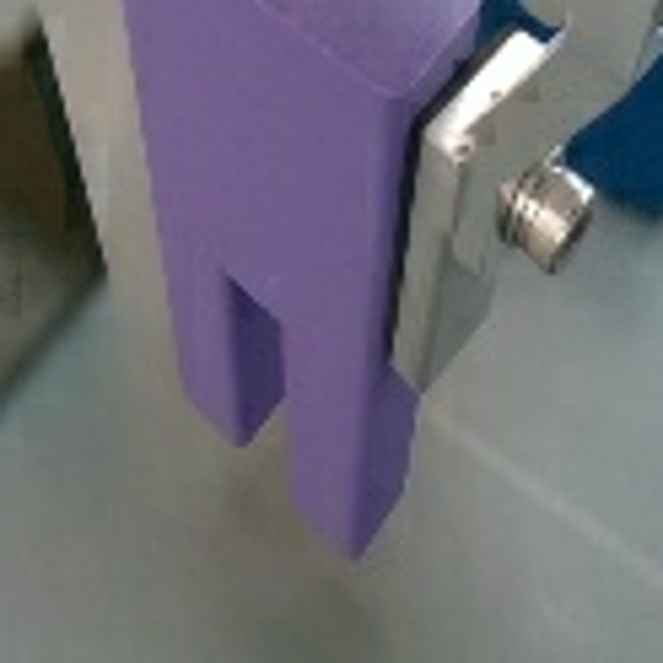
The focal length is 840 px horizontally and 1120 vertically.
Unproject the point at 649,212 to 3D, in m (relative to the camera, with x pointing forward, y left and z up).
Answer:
(0.271, -0.098, 0.028)

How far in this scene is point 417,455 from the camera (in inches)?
9.20

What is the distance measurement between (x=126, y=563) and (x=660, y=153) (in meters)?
0.178

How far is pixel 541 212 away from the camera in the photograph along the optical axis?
10.7 cm

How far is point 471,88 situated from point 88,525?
0.522ft

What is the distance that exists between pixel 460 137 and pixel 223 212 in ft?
0.176

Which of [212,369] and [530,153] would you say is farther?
[212,369]

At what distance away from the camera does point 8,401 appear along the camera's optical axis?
0.806 feet

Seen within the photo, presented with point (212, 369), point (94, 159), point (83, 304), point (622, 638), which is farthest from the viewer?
point (94, 159)

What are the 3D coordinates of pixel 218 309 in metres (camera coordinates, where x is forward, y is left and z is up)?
(0.167, 0.023, 0.003)

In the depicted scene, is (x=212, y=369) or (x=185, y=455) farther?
(x=185, y=455)

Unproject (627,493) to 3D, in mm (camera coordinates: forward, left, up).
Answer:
(227, -77, -32)

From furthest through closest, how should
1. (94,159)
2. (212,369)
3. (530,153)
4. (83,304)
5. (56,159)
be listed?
1. (94,159)
2. (83,304)
3. (56,159)
4. (212,369)
5. (530,153)

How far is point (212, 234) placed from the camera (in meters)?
0.151

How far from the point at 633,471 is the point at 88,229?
6.46 inches

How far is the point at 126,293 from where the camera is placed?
0.867ft

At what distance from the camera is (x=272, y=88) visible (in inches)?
4.53

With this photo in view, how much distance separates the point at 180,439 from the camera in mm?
238

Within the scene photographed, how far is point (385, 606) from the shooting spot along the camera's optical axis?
8.38 inches

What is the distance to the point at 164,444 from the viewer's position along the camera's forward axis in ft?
0.778

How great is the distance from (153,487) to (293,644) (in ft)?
0.172

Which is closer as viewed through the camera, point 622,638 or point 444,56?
point 444,56

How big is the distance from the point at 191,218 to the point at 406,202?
51 millimetres
